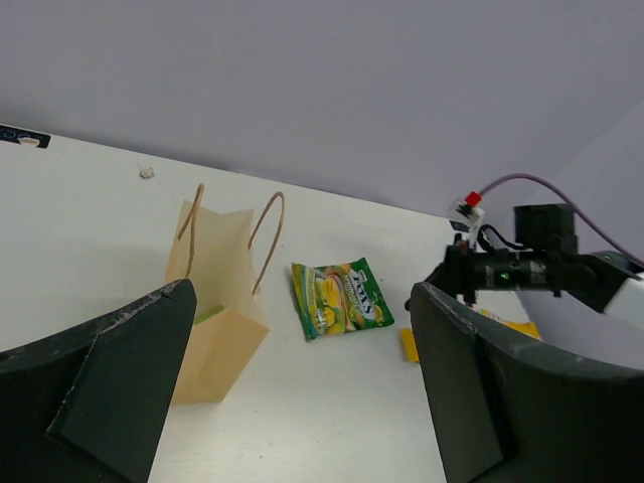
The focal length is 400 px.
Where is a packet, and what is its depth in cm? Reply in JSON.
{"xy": [338, 297], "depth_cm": 65.5}
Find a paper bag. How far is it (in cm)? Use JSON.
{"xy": [211, 256], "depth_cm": 44.6}
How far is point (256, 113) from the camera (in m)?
0.694
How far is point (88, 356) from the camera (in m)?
0.081
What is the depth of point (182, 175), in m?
0.717
